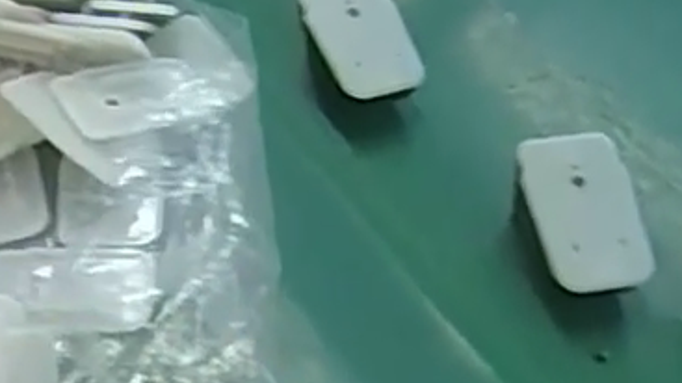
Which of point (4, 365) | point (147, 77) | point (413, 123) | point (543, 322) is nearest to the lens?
point (4, 365)

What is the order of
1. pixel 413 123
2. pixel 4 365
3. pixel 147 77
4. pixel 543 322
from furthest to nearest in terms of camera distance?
pixel 413 123 > pixel 147 77 > pixel 543 322 > pixel 4 365

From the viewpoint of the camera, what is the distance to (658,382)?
439 millimetres

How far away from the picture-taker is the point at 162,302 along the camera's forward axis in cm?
43.5

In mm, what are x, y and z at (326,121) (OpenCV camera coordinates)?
(-7, -33, 530)

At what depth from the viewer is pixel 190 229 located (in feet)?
1.463

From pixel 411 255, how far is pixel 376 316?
4.6cm

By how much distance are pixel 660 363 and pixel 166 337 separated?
0.635 feet

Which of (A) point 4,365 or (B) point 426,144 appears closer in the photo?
(A) point 4,365

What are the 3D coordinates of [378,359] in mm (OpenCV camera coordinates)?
(14, 65, 432)

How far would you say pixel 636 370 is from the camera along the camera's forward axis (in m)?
0.441

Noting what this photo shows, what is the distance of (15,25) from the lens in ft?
1.564

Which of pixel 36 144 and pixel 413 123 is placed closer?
pixel 36 144

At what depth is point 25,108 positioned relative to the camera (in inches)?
18.61

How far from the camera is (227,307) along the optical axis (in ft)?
1.431

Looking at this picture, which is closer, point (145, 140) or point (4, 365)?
point (4, 365)

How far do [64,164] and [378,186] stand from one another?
142 mm

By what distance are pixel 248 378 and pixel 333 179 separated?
125 millimetres

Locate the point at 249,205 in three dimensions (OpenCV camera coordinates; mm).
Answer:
(-39, 6, 476)

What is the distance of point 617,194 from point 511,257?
5.3cm

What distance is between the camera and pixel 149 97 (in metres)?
0.486

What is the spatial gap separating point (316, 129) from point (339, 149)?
1.5cm

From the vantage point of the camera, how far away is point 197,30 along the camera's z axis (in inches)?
20.93
